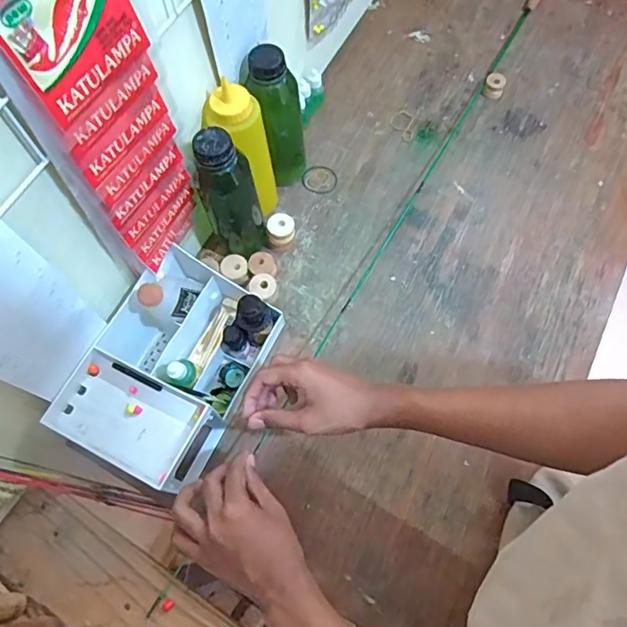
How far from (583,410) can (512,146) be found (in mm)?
472

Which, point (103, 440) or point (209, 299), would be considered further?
point (209, 299)

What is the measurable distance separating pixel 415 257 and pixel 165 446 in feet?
1.248

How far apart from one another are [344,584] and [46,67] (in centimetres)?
51.9

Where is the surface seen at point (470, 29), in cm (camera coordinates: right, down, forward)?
(24.7, -44.7, 82.4)

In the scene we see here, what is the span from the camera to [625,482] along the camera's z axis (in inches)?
12.18

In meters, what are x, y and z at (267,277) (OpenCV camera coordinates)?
(-0.055, -0.044, 0.625)

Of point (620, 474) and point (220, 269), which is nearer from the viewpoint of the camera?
point (620, 474)

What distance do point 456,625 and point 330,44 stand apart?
2.381ft

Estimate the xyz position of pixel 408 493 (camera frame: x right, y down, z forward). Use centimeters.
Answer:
(10.3, 19.5, 56.6)

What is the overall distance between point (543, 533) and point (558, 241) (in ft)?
1.437

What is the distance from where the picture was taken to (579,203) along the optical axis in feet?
2.294

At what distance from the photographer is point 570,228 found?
685mm

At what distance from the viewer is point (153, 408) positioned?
1.738 ft

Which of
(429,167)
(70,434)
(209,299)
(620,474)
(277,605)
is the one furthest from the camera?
(429,167)

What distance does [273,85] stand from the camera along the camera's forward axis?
59.0 cm

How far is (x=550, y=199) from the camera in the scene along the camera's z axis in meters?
0.703

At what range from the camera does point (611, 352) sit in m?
1.603

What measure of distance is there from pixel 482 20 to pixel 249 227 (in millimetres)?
533

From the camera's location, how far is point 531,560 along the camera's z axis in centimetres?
34.6

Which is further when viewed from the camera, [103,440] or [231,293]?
[231,293]

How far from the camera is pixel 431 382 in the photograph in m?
0.612

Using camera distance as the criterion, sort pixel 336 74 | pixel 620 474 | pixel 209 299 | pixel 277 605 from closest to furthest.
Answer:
pixel 620 474 → pixel 277 605 → pixel 209 299 → pixel 336 74
